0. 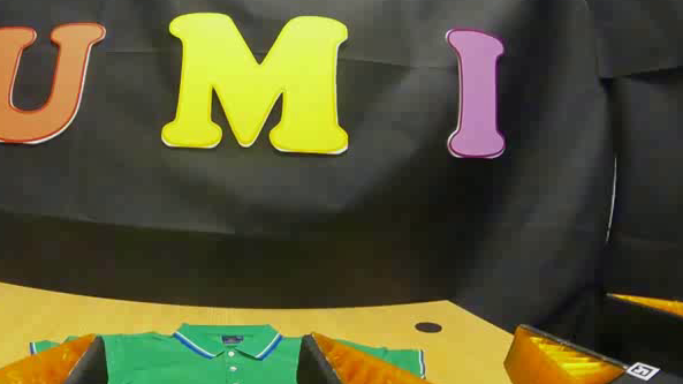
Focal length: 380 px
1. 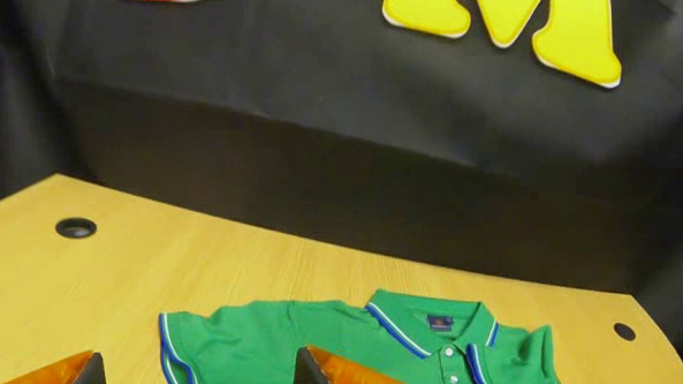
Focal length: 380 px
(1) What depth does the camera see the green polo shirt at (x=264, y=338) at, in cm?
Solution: 29.9 cm.
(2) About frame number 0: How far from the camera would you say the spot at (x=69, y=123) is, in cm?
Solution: 50.6 cm.
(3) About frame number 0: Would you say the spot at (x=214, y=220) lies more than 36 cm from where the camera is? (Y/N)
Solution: Y.
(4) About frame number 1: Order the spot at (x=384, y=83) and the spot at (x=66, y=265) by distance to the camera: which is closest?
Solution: The spot at (x=66, y=265).
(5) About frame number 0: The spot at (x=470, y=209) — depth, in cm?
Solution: 80.1 cm.
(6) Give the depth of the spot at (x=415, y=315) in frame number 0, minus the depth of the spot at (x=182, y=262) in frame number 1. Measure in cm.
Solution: 31.3 cm.
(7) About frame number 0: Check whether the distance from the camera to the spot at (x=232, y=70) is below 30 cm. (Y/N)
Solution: N.
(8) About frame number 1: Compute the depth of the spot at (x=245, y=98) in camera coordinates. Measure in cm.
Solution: 43.1 cm.
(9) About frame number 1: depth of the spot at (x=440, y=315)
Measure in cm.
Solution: 39.4 cm.
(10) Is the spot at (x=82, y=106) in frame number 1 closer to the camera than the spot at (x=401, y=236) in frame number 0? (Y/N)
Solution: Y.
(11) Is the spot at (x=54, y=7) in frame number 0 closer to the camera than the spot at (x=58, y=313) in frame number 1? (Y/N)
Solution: N.
